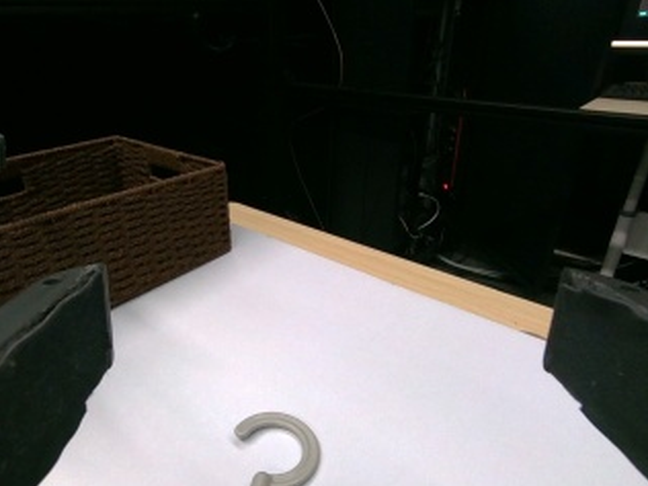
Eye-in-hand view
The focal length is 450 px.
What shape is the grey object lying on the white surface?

It is curved like a hook or an open letter C.

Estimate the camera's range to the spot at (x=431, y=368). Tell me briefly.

Close to 40.0 cm.

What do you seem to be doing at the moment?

I seem to be reaching with an open gripper towards a grey hook-like object on the white surface.

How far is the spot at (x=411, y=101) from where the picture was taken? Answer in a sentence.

The camera is 122.6 cm from the spot at (x=411, y=101).

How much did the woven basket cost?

Can't tell from the photo.

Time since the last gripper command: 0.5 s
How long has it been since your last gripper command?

It has been 0.5 s since the last gripper command.

